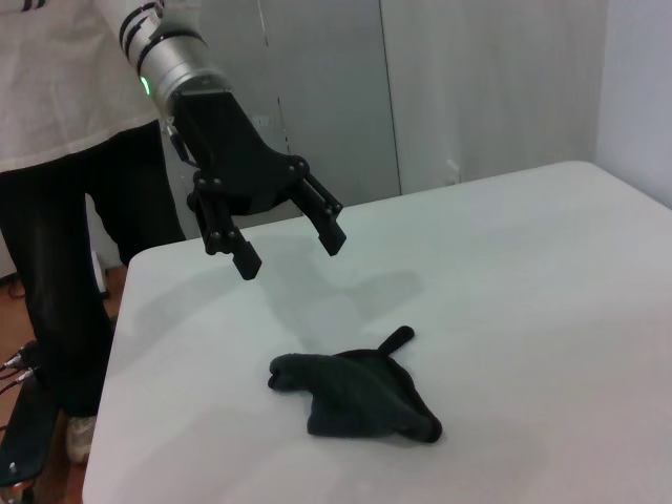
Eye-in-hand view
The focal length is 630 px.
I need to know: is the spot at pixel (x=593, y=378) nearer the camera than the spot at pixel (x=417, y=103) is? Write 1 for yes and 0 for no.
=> 1
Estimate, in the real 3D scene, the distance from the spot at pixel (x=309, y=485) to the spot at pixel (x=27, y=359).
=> Best guess: 1.210 m.
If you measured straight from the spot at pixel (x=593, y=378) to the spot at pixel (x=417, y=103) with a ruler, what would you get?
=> Roughly 1.263 m in a straight line.
